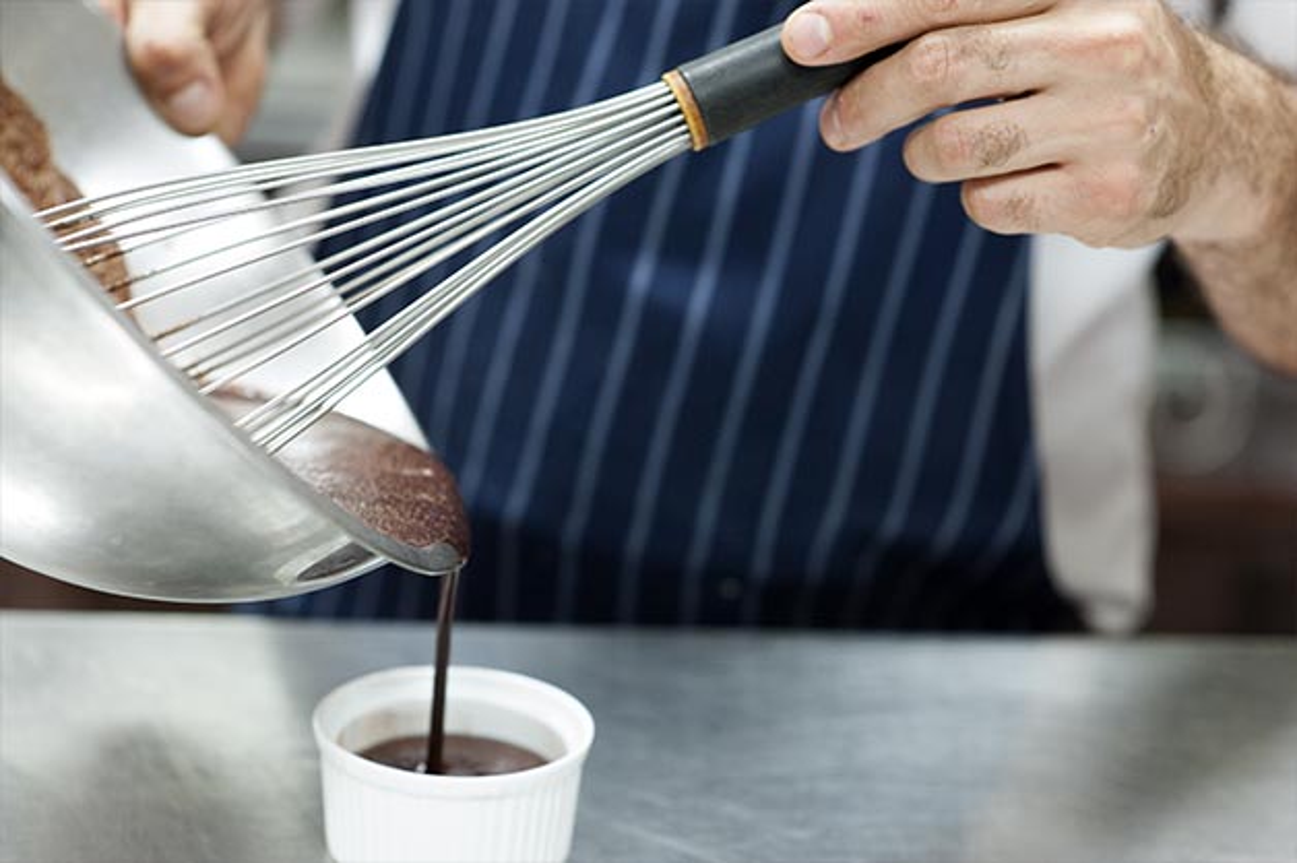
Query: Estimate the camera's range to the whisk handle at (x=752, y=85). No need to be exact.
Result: Depth: 0.84 m.
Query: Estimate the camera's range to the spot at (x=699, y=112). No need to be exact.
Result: Depth: 0.83 m.
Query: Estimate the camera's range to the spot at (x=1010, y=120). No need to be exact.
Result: Depth: 0.86 m.
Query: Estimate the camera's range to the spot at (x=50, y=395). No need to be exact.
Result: Depth: 0.71 m.
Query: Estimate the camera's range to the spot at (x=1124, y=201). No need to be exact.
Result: Depth: 0.88 m.
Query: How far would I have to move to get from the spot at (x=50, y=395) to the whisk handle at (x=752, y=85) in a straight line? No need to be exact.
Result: It's about 0.25 m.
